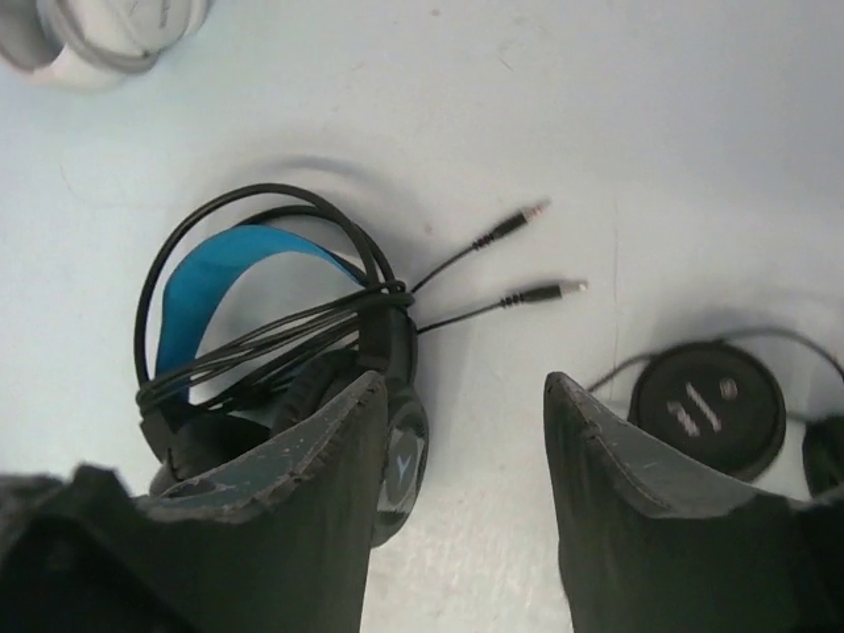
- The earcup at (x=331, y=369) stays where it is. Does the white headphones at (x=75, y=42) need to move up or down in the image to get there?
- Down.
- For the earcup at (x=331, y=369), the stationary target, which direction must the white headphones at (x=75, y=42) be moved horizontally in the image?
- Right.
